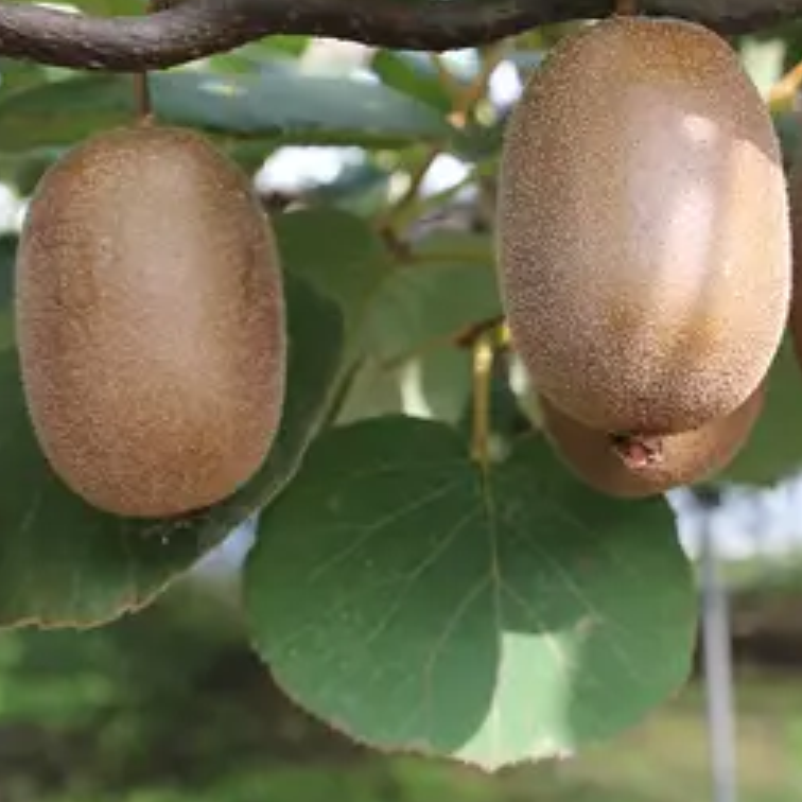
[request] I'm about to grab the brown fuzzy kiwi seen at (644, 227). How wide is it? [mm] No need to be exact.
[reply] 47
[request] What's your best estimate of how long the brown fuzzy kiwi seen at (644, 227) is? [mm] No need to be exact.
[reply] 67
